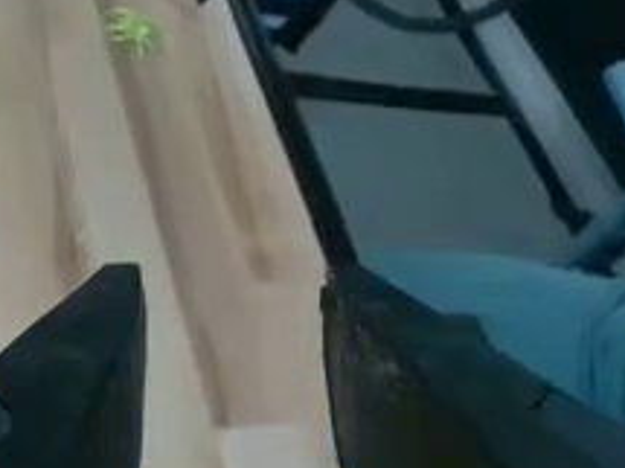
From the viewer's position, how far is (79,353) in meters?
0.079

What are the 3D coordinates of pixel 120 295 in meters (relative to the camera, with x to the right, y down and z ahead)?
(-0.019, 0.006, 0.093)

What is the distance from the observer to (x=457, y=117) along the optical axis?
2260 millimetres

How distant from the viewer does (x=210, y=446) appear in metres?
0.405

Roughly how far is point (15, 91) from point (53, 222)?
0.076 m

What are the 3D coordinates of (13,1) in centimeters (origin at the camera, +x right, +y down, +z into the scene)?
(-16.0, -12.4, 47.9)

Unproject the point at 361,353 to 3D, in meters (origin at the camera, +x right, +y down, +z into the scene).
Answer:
(0.004, 0.011, 0.093)

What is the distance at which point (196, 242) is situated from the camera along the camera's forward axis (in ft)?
1.510

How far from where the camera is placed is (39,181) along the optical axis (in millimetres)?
426

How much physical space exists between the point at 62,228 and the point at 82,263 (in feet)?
0.064

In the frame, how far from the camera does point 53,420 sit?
6.7cm

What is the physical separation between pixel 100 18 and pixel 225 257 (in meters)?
0.156

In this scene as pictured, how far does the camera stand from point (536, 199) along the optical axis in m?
2.255

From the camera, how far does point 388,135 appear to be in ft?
6.815

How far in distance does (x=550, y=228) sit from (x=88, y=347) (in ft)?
7.253

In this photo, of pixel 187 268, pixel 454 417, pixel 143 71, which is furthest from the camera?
pixel 143 71

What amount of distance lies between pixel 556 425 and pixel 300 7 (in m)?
0.799

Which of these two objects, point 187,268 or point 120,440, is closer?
point 120,440

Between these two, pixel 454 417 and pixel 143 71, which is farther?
pixel 143 71

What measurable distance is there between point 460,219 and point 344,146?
29.3 centimetres

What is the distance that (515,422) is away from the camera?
7.4 cm

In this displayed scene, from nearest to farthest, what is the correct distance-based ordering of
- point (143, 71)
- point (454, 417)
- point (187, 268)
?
point (454, 417) < point (187, 268) < point (143, 71)
